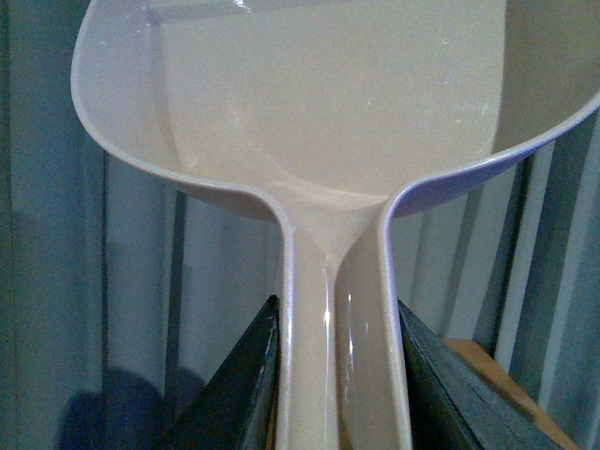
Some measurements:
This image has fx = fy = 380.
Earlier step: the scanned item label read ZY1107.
how far is the spot at [328, 112] from the spot at pixel [546, 139] in real life They're about 10.7 cm apart.
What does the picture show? A large, smooth cream-coloured object with a wide flared top and a narrow stem is held between dark gripper fingers in front of a pale blue-grey, ridged backdrop.
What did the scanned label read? The scanned label read ZY1107.
The spot at [328, 112] is less than 30 cm from camera, true? Yes.
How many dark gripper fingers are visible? Two dark gripper fingers are visible.
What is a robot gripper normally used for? It is normally used for grasping and holding objects.
